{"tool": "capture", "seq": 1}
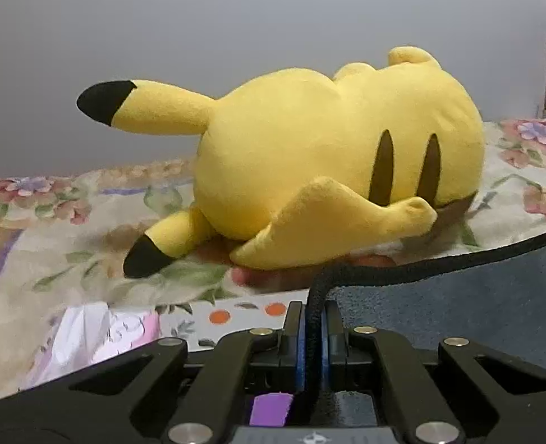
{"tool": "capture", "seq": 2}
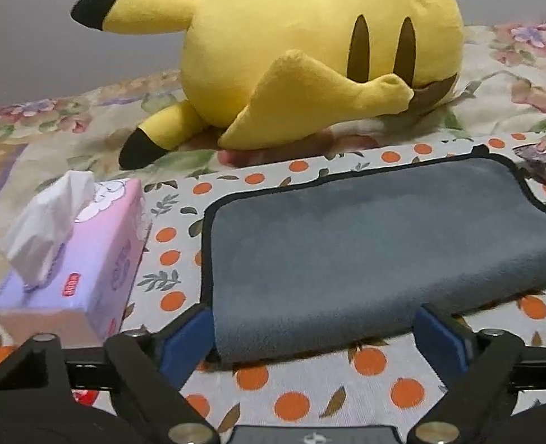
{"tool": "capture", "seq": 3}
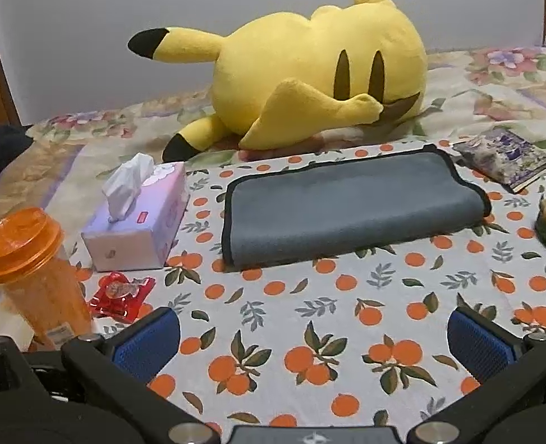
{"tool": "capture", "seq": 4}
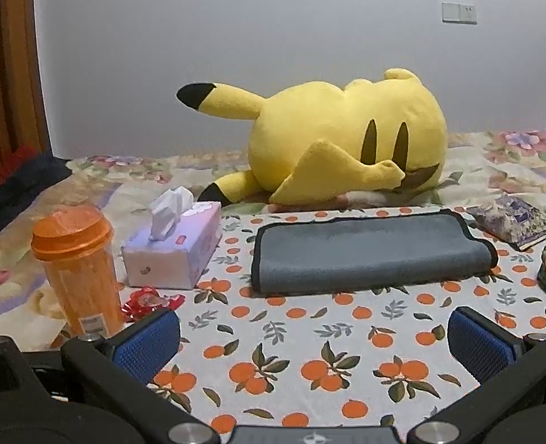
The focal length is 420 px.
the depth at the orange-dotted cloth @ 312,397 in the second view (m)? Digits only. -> 0.240
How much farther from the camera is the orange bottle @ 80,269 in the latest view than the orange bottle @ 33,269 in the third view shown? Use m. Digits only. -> 0.055
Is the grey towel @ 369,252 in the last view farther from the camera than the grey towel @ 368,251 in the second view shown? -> yep
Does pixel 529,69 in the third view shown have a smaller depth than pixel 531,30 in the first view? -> yep
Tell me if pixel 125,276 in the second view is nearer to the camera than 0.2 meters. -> nope
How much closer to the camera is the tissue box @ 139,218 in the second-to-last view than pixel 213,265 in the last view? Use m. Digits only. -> 0.115
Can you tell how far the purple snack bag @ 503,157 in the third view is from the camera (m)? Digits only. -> 0.505
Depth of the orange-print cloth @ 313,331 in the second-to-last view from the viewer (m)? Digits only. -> 0.361
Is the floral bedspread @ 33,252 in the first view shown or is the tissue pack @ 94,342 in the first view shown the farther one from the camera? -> floral bedspread
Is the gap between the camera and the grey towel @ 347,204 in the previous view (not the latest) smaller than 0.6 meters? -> yep
